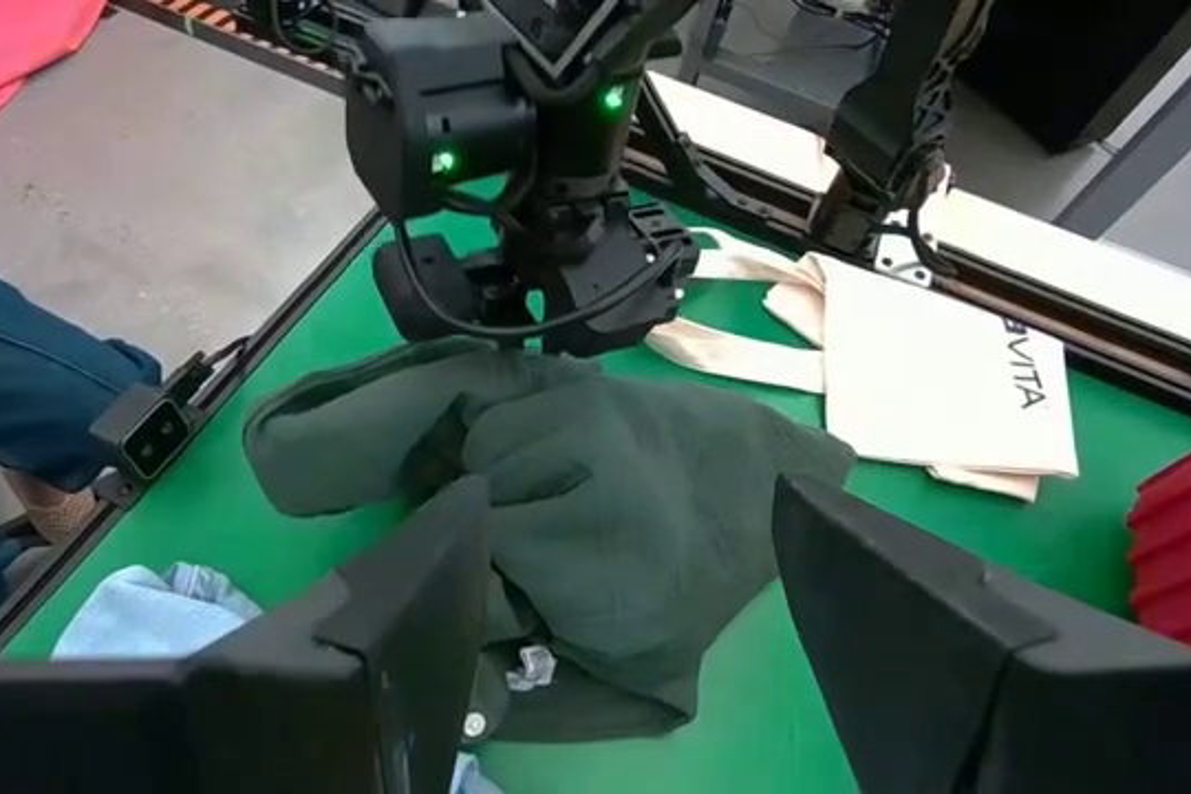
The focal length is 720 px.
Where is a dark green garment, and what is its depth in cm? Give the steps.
Pixel: (638, 528)
Edge pixels: (328, 371), (724, 624)
Size in pixels = √((724 − 328)² + (624 − 371)²) = 470 px
Real size ≈ 26.5 cm
Depth = focal length × real size / size in pixels = 720 × 26.5 / 470 = 40.6 cm
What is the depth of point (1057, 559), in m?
0.497
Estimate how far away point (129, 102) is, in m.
1.935
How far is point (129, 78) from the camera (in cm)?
199.6
